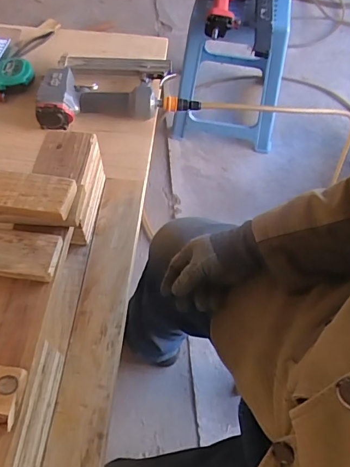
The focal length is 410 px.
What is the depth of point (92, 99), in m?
0.683
